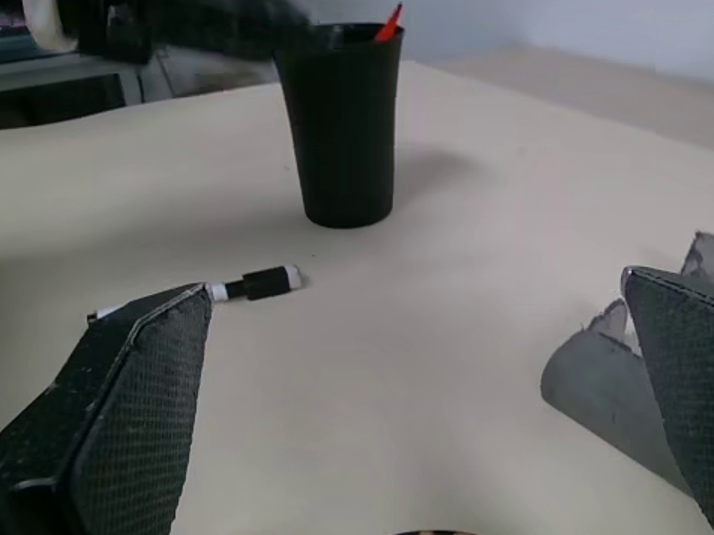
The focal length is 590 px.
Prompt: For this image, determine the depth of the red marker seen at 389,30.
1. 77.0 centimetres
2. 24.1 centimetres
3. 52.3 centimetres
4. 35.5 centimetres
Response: 4. 35.5 centimetres

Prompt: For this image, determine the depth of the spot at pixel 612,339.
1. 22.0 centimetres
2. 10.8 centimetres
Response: 1. 22.0 centimetres

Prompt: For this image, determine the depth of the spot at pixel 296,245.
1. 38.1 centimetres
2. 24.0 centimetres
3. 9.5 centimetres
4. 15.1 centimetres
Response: 1. 38.1 centimetres

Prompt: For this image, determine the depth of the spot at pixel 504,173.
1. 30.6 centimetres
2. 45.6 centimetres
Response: 2. 45.6 centimetres

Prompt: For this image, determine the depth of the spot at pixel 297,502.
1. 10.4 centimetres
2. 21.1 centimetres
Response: 2. 21.1 centimetres

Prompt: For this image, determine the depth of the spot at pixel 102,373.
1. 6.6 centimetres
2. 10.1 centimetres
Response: 1. 6.6 centimetres

